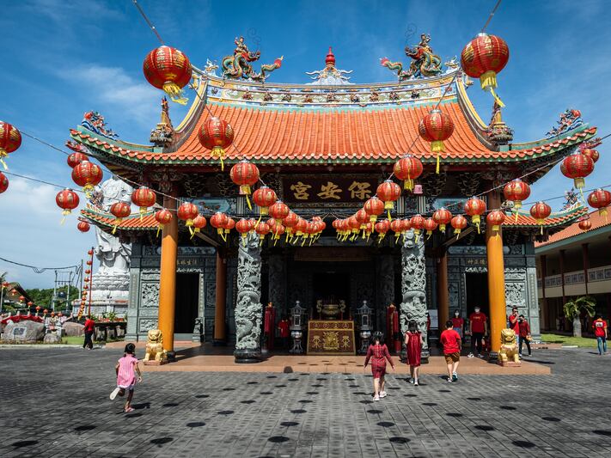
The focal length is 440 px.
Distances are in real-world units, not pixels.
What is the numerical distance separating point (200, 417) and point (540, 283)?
3688cm

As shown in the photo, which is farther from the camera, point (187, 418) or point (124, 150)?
point (124, 150)

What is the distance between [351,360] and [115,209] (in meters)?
7.61

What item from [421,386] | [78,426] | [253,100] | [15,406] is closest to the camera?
[78,426]

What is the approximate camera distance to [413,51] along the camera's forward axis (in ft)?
52.9

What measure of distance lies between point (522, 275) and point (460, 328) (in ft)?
20.3

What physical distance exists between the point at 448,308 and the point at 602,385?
822cm

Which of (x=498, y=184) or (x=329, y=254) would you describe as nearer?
(x=498, y=184)

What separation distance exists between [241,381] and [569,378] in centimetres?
778

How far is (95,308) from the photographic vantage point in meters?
31.3

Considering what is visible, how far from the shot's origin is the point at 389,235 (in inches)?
616

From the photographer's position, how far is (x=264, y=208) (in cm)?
1042

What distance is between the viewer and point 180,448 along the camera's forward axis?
16.5ft

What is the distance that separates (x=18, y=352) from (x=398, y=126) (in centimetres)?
1699

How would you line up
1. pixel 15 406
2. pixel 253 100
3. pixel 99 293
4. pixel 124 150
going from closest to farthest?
pixel 15 406 < pixel 124 150 < pixel 253 100 < pixel 99 293

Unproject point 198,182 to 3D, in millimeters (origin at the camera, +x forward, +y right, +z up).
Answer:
(12831, -3092, 1351)

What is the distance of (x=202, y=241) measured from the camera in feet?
63.0

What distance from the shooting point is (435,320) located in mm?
16999

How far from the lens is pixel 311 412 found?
6.82m

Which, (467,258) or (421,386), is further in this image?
(467,258)

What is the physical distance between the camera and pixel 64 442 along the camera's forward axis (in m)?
5.29

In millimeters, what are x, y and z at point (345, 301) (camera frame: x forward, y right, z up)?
(18155, 1676, -2986)

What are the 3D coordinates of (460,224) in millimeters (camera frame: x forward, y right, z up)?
(11868, 4215, 119)
